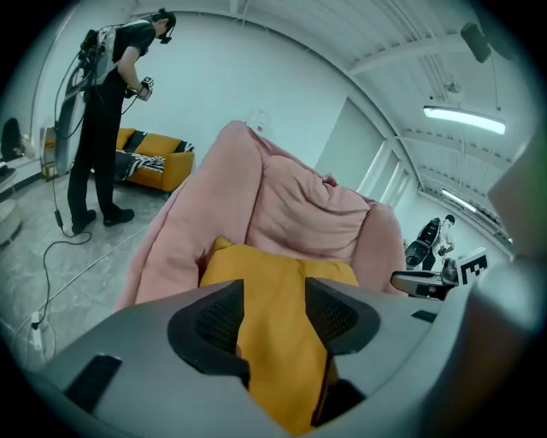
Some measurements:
What distance separates pixel <324, 99> from the camera, in cm?
=> 167 cm
Is it the case that pixel <191, 185> lies farther from the camera than pixel <322, 185>? Yes or no?
=> no
Work out how far pixel <324, 99> is from pixel <179, 127>. Measure in cm.
=> 233 cm
What is the direct line distance between pixel <318, 103> and pixel <355, 198>, in cm?
=> 230 cm
Depth to pixel <355, 198>, please. Measure in cm.
=> 36 cm
Find the distance between pixel <348, 158> and the camera. Measure in cm.
=> 243 cm
How far is pixel <318, 103> from where the picture was taken, in cm?
=> 169 cm
If I drew a straight line from pixel <348, 158> to pixel <322, 185>, how long would it be, in cm?
=> 277 cm
